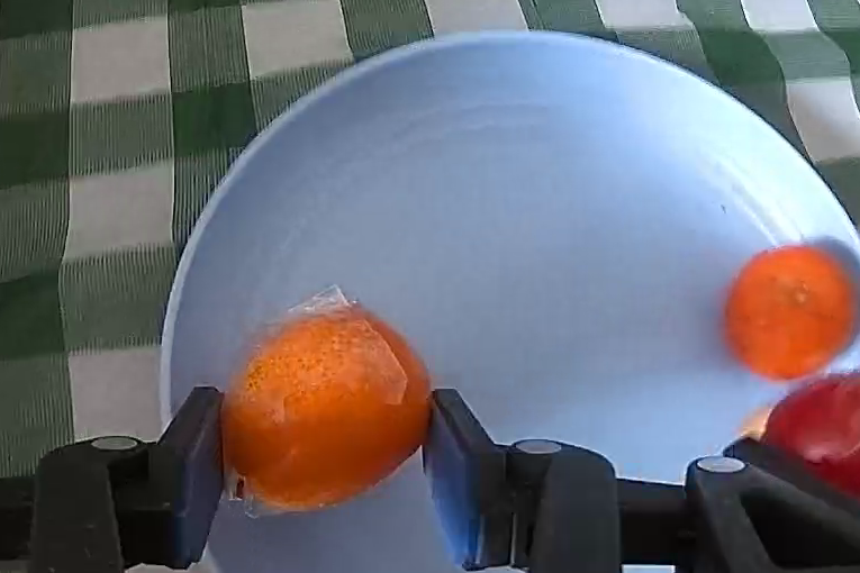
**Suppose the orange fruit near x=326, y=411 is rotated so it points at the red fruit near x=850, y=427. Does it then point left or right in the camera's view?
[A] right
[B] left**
A

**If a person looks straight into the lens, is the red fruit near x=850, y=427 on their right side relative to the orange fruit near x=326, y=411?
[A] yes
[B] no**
B

